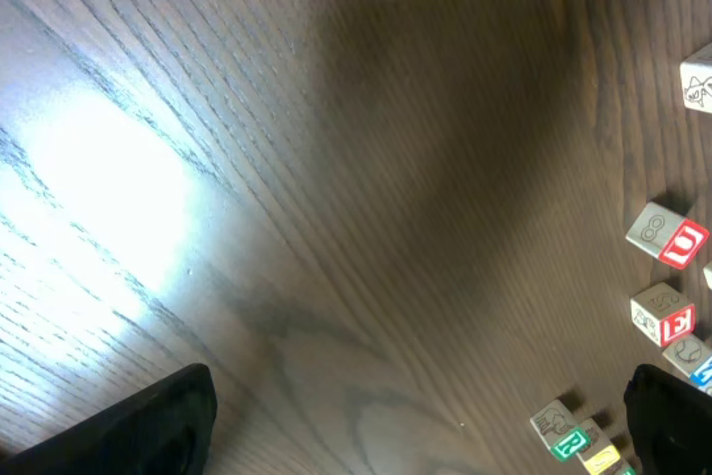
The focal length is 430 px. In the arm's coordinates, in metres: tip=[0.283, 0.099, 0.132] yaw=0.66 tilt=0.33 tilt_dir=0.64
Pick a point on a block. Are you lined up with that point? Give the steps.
Block: at (665, 232)
Where the gripper would land: (324, 183)
Offset right in the image ≈ 0.209 m
Offset up in the image ≈ -0.045 m
Image right, in the arm's axes = (cos(yaw), sin(yaw)) = (cos(0.66), sin(0.66)) = (0.790, 0.613)
Image up, in the arm's axes = (-sin(yaw), cos(yaw)) = (-0.613, 0.790)
Move = offset right · image right + offset up · image up = 0.209 · (0.790, 0.613) + (-0.045) · (-0.613, 0.790) = (0.193, 0.093) m
Goal = tip + move = (0.283, 0.099) + (0.193, 0.093) = (0.476, 0.192) m
Length of the move = √(0.193² + 0.093²) = 0.214 m
Lined up (within 0.02 m)? 0.214 ≥ 0.02, so no
